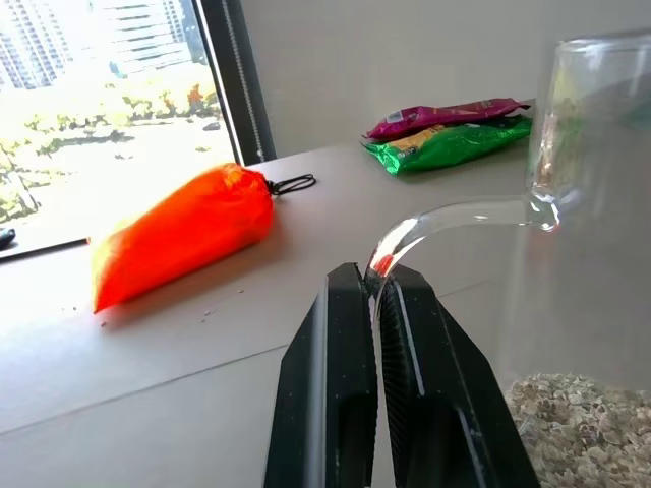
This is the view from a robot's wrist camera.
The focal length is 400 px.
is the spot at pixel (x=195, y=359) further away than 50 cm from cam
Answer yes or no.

No.

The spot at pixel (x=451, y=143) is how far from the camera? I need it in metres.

The spot at pixel (x=451, y=143) sits about 0.459 m away.

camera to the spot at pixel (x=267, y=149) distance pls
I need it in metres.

0.769 m from the camera.

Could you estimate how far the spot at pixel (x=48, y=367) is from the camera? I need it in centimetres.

About 24.5 cm.

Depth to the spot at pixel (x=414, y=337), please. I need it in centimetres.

That's 6.8 cm.

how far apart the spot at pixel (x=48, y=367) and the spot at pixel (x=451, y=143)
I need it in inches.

Approximately 16.8 in.

